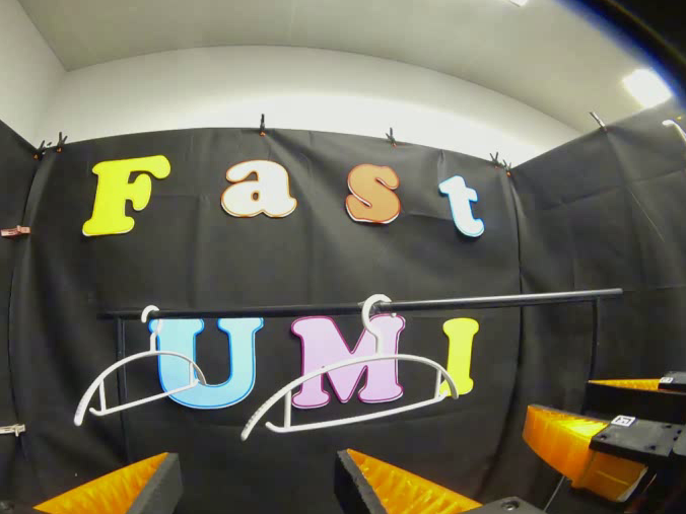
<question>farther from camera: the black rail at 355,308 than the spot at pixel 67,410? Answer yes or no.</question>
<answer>no</answer>
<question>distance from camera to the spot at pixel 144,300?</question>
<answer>~0.795 m</answer>
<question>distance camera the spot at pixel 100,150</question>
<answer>~0.880 m</answer>
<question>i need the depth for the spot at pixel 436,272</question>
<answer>~1.104 m</answer>
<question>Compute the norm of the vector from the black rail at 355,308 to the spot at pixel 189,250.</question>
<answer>~0.647 m</answer>
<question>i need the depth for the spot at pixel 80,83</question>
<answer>~1.088 m</answer>
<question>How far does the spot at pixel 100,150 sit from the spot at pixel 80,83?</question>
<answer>~0.853 m</answer>
